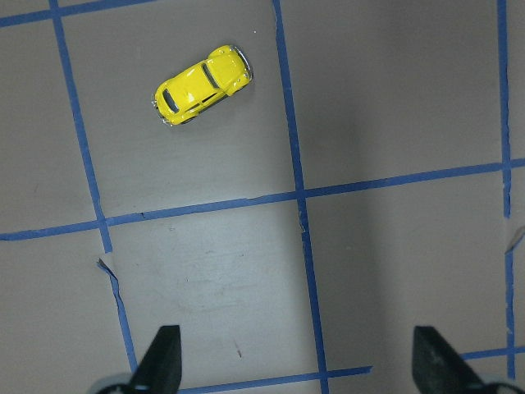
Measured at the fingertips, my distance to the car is thirty-one centimetres.
